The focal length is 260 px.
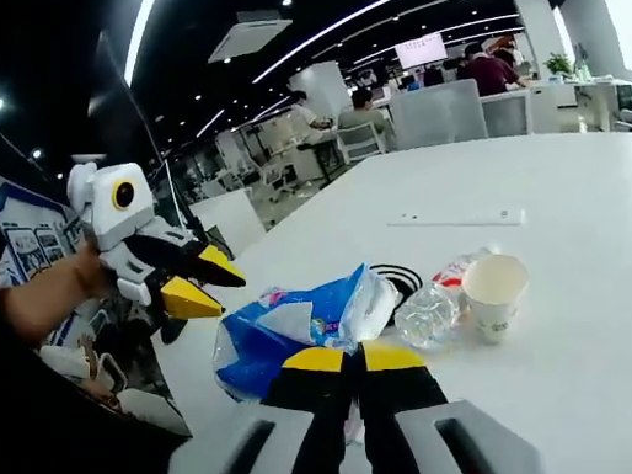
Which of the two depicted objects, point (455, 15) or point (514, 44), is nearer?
point (514, 44)

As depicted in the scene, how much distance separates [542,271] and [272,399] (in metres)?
0.385

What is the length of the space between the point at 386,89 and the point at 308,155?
1.725 metres

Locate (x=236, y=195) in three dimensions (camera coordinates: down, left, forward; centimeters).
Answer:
(-36.8, 72.0, 224.5)

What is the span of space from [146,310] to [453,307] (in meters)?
0.311

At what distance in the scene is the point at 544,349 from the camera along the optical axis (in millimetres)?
183

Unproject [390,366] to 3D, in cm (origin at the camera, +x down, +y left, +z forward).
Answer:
(4.8, -2.6, 8.5)

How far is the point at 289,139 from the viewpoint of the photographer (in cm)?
517.6

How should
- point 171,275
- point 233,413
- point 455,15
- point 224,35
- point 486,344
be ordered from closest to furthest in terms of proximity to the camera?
point 171,275, point 486,344, point 233,413, point 224,35, point 455,15

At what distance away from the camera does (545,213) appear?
0.344m

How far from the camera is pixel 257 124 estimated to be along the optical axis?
520.0 cm

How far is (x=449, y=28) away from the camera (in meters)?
3.633

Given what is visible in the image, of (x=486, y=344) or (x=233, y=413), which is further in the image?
(x=233, y=413)

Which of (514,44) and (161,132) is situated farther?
(161,132)

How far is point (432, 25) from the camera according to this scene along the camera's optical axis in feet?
12.204

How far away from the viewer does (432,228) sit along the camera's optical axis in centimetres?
48.9

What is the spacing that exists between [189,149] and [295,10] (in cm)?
394.5

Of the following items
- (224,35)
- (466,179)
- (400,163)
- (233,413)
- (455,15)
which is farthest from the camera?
(455,15)

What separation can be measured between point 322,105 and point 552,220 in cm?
545.3

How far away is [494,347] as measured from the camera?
22.6cm

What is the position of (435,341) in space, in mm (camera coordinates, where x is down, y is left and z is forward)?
(132, -145, 279)

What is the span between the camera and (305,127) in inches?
142.39

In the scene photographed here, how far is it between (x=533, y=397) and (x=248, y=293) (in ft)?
1.865
